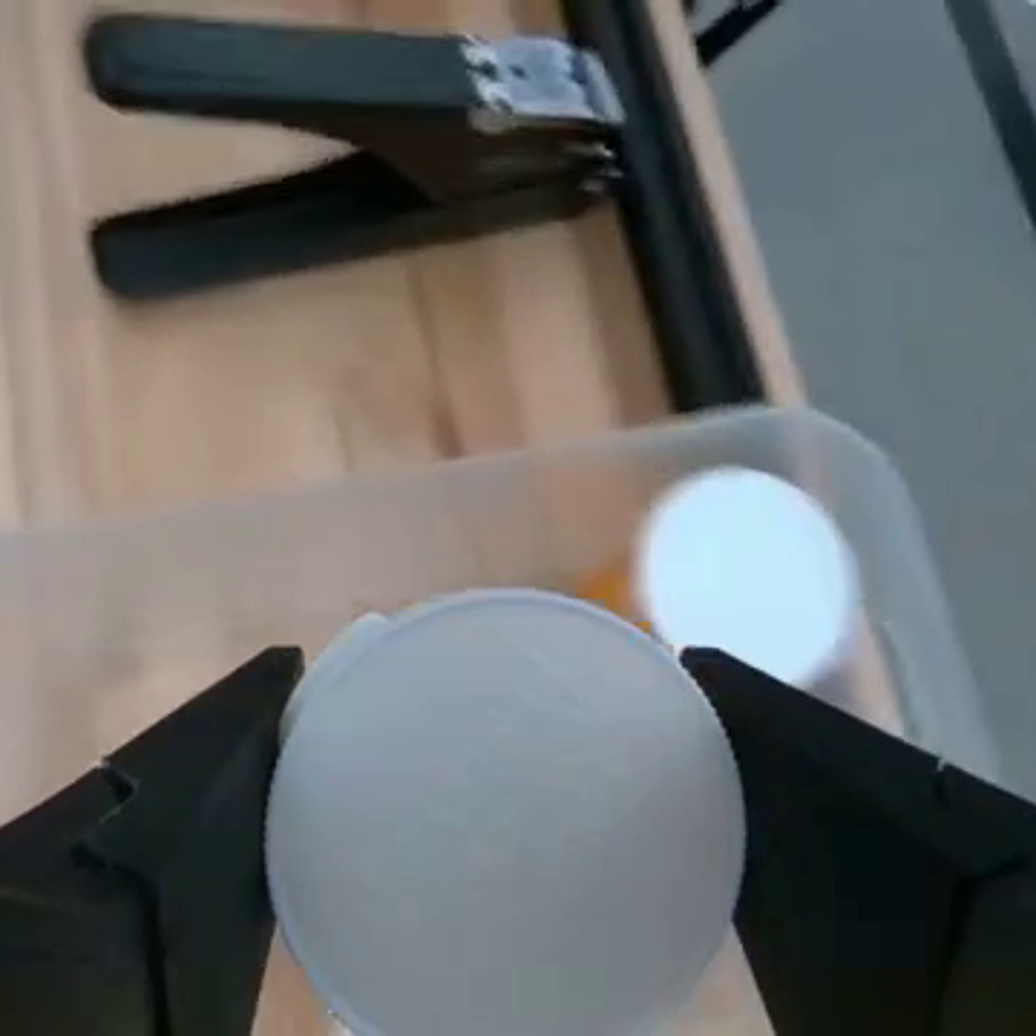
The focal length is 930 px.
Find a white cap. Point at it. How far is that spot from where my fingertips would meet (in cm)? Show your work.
Where the fingertips would meet: at (509, 683), depth ≈ 10.9 cm
White cap: at (743, 574), depth ≈ 18.1 cm
Ahead = object depth - fingertip depth = 18.1 - 10.9 = 7.2 cm
Right of the fingertips ≈ 5.3 cm
Down from the fingertips ≈ -0.9 cm
Straight-line distance = sqrt(ahead^2 + right^2 + down^2) = sqrt(7.2^2 + 5.3^2 + (-0.9)^2) = 9.0 cm
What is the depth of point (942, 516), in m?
1.18
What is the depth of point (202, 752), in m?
0.08
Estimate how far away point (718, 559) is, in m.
0.18
